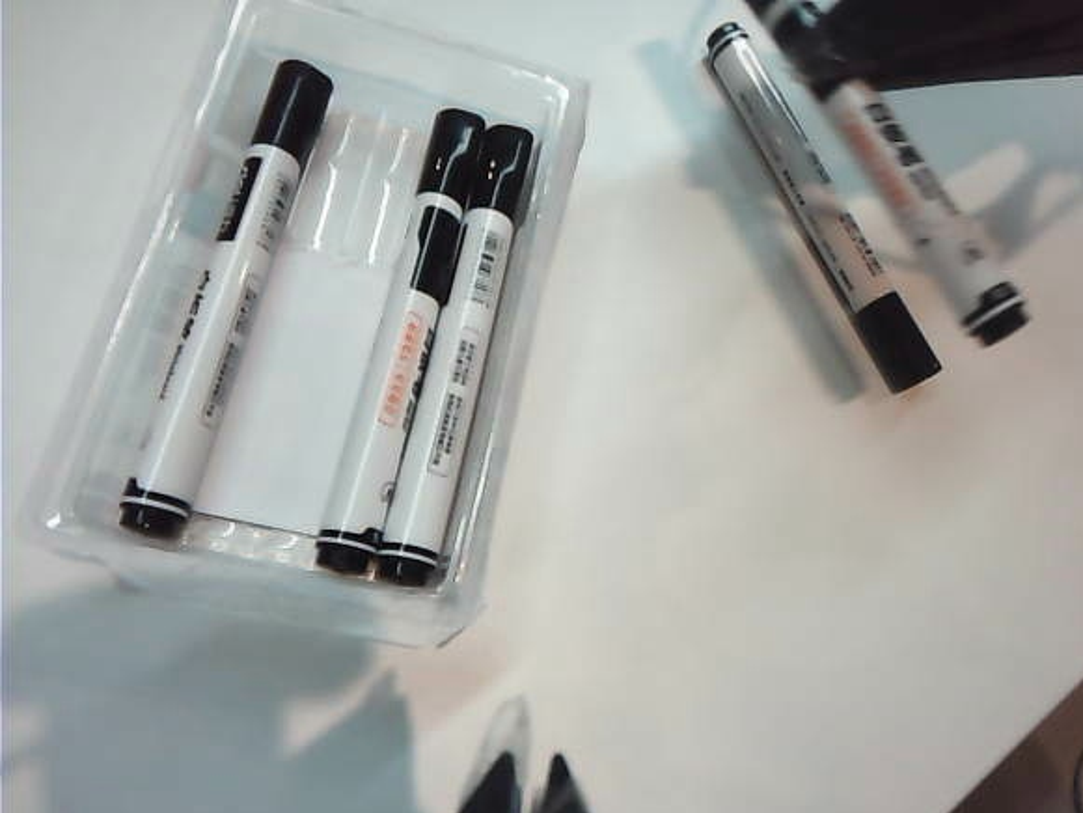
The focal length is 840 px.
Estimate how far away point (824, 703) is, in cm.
25.0
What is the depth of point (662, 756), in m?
0.234
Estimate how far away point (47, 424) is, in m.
0.219
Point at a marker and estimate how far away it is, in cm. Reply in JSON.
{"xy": [192, 396], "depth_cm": 21.5}
